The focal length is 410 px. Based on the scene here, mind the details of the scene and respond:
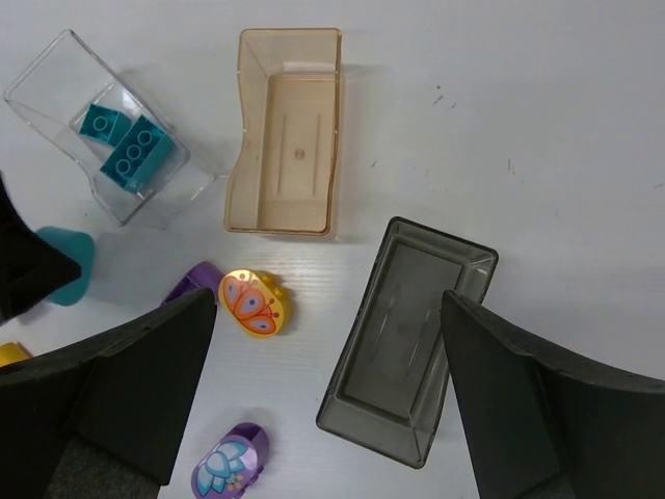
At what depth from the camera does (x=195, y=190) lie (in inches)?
14.82

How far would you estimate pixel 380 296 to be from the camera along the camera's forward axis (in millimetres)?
350

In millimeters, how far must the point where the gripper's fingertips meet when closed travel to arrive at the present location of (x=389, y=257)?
208

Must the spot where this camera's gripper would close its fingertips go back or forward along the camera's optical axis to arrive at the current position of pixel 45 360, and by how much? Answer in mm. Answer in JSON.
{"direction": "back", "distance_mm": 66}

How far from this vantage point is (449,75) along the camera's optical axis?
36.2 cm

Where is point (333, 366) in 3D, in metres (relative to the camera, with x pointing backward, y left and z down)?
(-0.349, 0.008, 0.103)

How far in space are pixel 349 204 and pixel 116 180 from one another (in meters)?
0.21

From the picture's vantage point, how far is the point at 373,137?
14.34 inches

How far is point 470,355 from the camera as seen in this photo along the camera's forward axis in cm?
11.4

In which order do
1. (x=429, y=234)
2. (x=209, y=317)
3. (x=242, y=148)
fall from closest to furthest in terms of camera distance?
(x=209, y=317), (x=429, y=234), (x=242, y=148)

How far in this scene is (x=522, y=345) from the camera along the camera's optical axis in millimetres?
92

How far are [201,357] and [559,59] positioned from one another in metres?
0.38

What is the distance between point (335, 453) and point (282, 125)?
0.29 m

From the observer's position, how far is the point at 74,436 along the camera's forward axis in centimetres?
7.3

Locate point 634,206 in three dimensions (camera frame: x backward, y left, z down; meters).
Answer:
(-0.336, -0.244, -0.033)

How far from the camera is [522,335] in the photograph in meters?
0.10

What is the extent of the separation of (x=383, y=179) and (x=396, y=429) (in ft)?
0.69

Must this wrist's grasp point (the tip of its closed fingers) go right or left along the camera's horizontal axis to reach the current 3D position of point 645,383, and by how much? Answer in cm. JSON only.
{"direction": "right", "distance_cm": 5.8}

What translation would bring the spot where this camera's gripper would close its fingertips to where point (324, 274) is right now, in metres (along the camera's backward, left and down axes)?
(-0.208, 0.009, 0.006)

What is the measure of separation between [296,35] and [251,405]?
308mm

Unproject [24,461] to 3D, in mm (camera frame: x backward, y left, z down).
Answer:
(-64, 50, 34)

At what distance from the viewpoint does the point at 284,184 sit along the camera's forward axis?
36.8 centimetres

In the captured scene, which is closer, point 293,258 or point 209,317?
point 209,317

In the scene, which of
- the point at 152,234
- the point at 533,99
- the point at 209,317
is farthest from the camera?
the point at 152,234

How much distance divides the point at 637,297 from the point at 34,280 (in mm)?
466

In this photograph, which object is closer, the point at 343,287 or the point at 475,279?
the point at 475,279

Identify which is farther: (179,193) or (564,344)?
(179,193)
